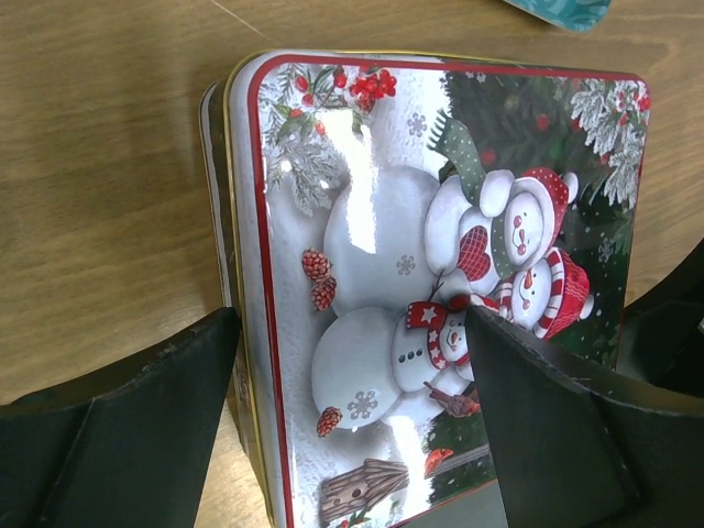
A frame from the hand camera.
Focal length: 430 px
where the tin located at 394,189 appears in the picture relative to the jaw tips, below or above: above
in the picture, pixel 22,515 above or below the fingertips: below
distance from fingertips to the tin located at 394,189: 0.046 m
